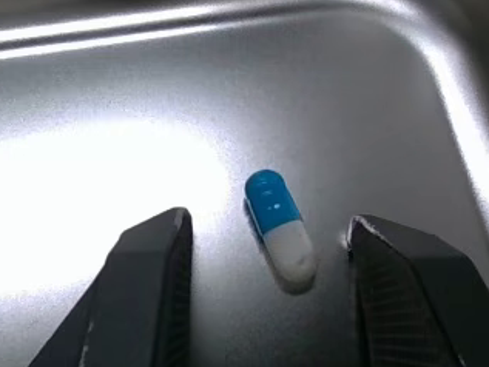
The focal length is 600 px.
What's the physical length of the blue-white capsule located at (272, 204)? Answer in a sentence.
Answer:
At full length, the blue-white capsule located at (272, 204) measures close to 21 millimeters.
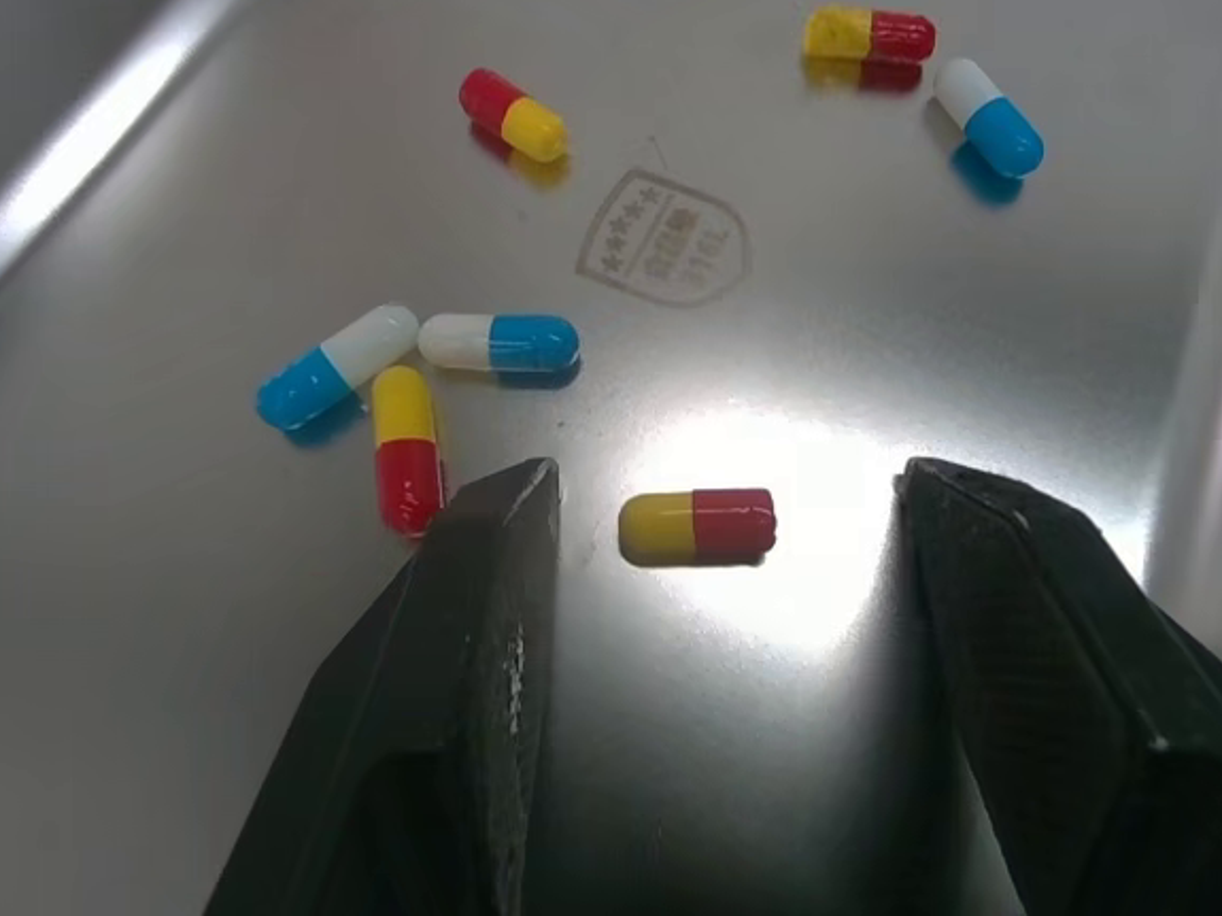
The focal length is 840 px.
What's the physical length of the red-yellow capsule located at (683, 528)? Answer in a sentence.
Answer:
At full length, the red-yellow capsule located at (683, 528) measures close to 19 millimeters.
